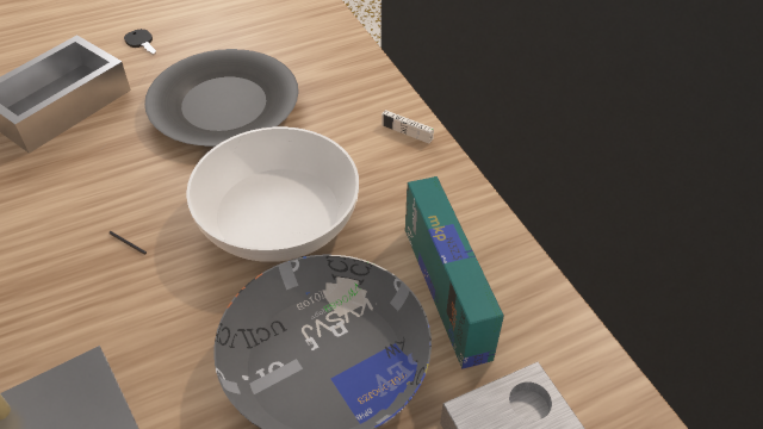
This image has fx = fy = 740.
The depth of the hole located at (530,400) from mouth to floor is 11 millimeters.
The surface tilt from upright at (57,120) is 0°.
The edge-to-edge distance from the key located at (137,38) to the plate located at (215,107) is 45 millimeters.
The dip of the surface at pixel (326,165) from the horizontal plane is 57°.
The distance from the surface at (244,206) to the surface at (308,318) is 124 millimeters.
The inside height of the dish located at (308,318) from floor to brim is 27 millimeters.
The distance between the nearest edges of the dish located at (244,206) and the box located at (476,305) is 38 millimeters.
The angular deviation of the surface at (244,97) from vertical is 90°.
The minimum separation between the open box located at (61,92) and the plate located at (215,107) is 26 millimeters.
